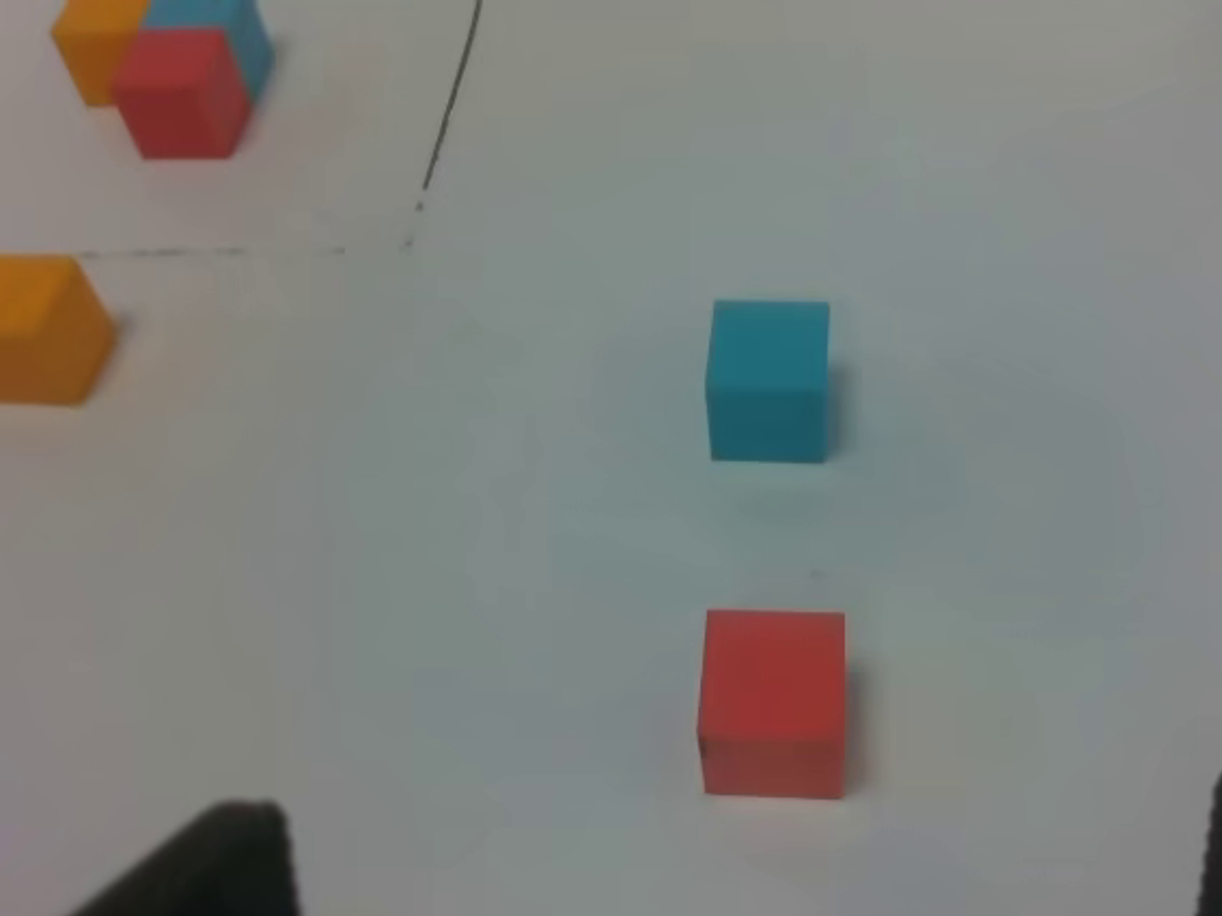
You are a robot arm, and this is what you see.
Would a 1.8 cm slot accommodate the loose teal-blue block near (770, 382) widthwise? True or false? False.
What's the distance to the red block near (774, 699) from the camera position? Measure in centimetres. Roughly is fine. 36 cm.
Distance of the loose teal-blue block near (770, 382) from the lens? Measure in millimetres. 429 mm.
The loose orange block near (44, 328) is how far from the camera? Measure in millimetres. 472 mm.
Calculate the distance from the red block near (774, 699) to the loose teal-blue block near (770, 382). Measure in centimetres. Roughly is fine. 12 cm.
